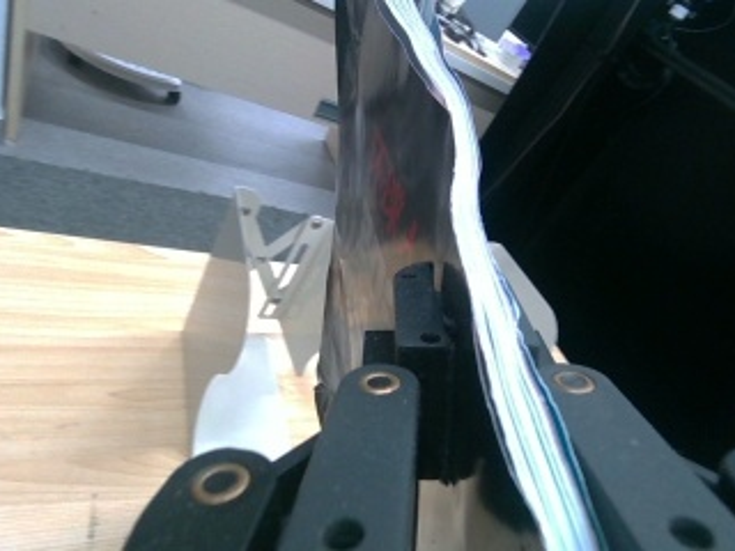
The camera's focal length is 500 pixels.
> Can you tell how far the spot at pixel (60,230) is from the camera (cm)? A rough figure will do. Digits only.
131
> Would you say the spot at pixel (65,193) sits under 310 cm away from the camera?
yes
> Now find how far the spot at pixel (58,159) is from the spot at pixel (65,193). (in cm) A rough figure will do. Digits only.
16
